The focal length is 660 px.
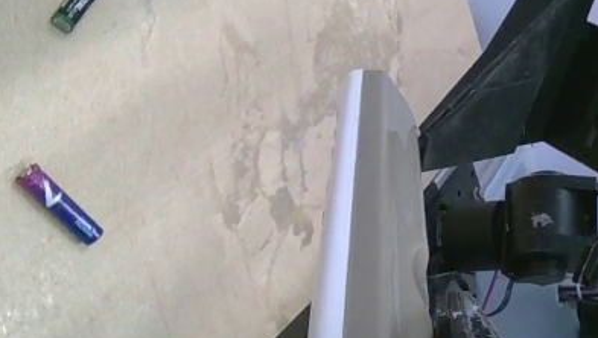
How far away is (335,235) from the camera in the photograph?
0.129 m

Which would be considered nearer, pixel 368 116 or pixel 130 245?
pixel 368 116

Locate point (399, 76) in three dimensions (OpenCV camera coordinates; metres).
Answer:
(0.091, -0.082, 0.584)

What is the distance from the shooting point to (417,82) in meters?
0.612

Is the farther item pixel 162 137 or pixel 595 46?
pixel 162 137

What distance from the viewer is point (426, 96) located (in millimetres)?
620

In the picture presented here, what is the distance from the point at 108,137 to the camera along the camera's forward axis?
34.7 cm

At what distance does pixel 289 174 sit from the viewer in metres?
0.453

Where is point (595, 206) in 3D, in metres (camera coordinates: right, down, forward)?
(0.244, 0.030, 0.504)

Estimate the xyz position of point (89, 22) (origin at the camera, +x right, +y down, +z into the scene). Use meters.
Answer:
(-0.099, -0.071, 0.346)

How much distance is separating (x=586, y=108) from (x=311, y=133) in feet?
0.880

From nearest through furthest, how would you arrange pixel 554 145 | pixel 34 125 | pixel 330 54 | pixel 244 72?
pixel 554 145
pixel 34 125
pixel 244 72
pixel 330 54

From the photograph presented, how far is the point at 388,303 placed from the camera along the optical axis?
0.369 feet

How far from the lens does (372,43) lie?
55.2 cm

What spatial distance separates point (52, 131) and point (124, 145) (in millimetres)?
38

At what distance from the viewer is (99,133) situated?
0.344 meters

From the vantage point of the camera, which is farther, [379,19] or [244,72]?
[379,19]

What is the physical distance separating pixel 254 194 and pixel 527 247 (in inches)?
8.70

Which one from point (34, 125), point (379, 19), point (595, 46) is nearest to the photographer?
point (595, 46)

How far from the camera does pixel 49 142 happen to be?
1.064 ft

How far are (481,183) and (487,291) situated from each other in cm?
11.7

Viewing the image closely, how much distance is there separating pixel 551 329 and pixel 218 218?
0.606 meters
